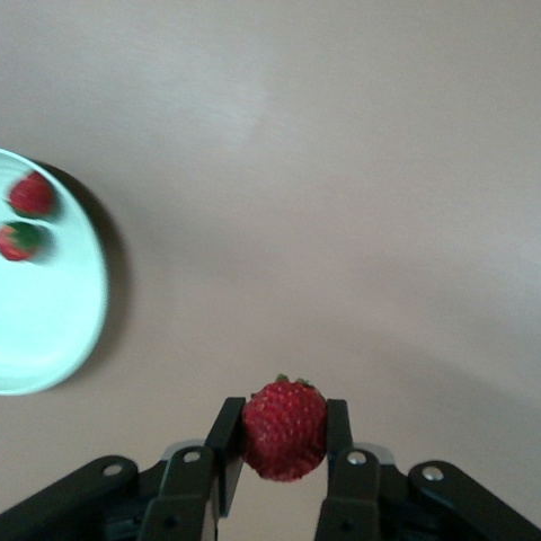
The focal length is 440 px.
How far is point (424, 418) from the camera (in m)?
0.345
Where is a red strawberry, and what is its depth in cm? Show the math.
Position in the image: (284, 416)
Opposite edges: (244, 428), (325, 428)
Apparent size = 325 - 244 = 81 px
Real size ≈ 2.7 cm
Depth = focal length × real size / apparent size = 440 × 2.7 / 81 = 14.7 cm
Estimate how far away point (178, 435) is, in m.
0.374
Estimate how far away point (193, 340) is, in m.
0.357
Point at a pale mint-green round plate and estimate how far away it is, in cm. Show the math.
Position in the image: (24, 318)
Opposite edges: (28, 159), (28, 392)
Apparent size = 392 - 159 = 233 px
Real size ≈ 18.6 cm
Depth = focal length × real size / apparent size = 440 × 18.6 / 233 = 35.1 cm
